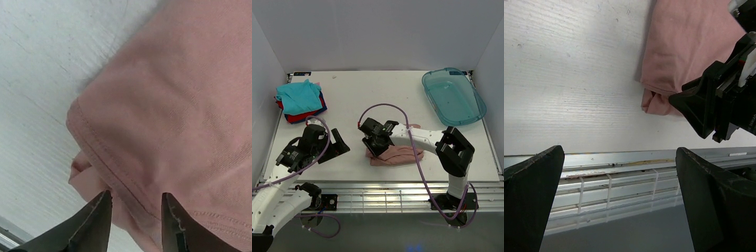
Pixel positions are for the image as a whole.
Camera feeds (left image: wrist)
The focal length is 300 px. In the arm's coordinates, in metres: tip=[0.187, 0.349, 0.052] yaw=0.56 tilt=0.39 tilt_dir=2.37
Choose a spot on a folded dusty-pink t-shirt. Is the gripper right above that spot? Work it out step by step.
Folded dusty-pink t-shirt: pixel (248, 92)
Where the gripper would land: (139, 182)
Offset right in the picture: about 0.050 m
Offset up in the picture: about 0.050 m
Picture right, in the arm's axes = (cos(yaw), sin(yaw)) = (cos(0.56), sin(0.56)) = (0.847, 0.531)
Picture up, in the arm's axes = (-sin(yaw), cos(yaw)) = (-0.531, 0.847)
Move = offset right * picture right + offset up * picture up = 0.050 * (0.847, 0.531) + 0.050 * (-0.531, 0.847) = (0.016, 0.069) m
Goal = tip + move = (0.187, 0.349) + (0.016, 0.069) = (0.203, 0.418) m
Distance to move = sqrt(0.016^2 + 0.069^2) = 0.071 m
Lined up (within 0.02 m)? 0.071 >= 0.02, so no
